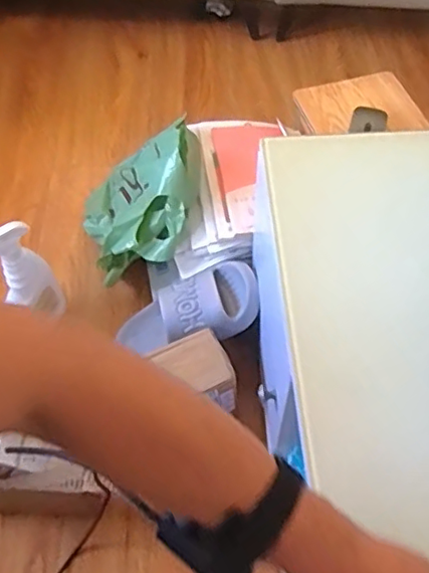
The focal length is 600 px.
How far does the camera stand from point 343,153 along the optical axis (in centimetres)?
71.1

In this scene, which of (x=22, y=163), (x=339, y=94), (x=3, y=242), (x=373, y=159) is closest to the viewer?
(x=373, y=159)

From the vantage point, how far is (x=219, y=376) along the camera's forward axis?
82.8cm

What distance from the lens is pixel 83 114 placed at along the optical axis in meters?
1.280

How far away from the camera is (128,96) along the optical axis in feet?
4.328

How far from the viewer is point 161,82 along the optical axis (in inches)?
53.21

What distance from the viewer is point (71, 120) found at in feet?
4.162

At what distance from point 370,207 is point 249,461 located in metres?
0.432

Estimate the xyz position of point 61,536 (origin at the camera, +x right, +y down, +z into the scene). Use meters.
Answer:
(-0.205, 0.333, 0.861)

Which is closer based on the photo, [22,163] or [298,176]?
[298,176]

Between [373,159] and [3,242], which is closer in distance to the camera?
[373,159]

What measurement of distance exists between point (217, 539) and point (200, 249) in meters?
0.564

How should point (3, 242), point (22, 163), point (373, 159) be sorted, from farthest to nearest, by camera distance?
point (22, 163) > point (3, 242) > point (373, 159)

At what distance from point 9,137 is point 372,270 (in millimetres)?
849

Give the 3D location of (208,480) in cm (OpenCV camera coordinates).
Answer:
(-0.3, 11.5, 37.9)

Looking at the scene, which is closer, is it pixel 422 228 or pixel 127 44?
pixel 422 228

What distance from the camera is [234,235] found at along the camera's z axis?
0.908 meters

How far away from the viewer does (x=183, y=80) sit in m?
1.359

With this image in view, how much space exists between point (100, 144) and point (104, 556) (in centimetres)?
77.6

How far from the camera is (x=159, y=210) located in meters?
0.918

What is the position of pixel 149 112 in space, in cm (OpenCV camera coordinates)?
(-14.5, -39.1, 130.6)

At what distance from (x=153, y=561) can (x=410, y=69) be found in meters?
1.164

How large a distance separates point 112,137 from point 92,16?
1.258ft
